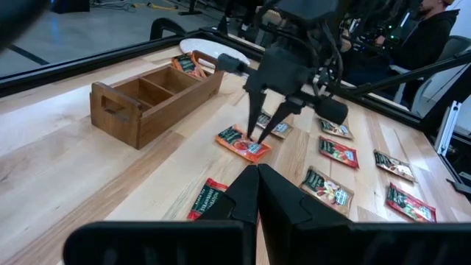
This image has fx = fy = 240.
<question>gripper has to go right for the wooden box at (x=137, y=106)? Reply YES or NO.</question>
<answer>NO</answer>
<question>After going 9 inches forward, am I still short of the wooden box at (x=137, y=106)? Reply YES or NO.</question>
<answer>NO</answer>
